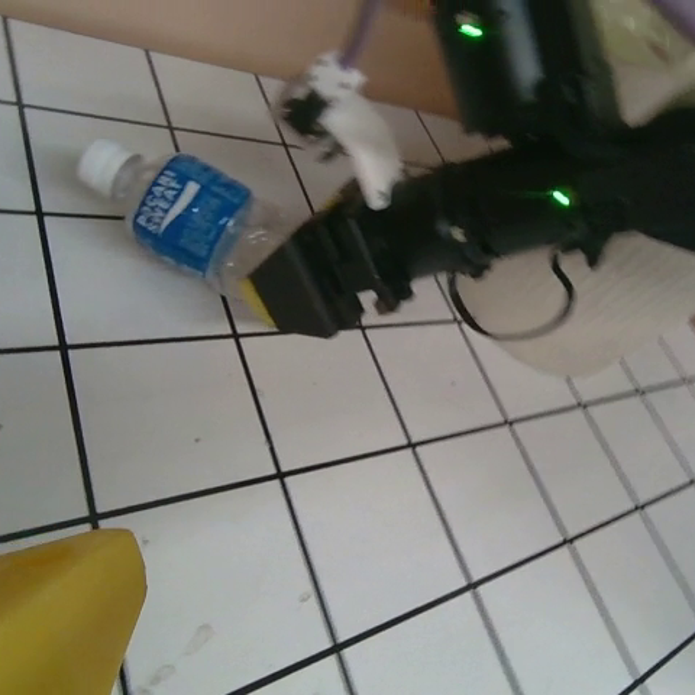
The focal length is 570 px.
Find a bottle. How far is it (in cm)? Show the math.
Pixel: (197, 217)
Edges: (152, 251), (203, 163)
Size in pixels = √((203 - 152)² + (251 - 163)²) = 102 px
True size ≈ 5.9 cm
Depth = focal length × true size / size in pixels = 570 × 5.9 / 102 = 33.0 cm
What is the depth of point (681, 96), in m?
0.238
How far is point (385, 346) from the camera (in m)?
0.442
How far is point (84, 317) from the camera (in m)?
0.333
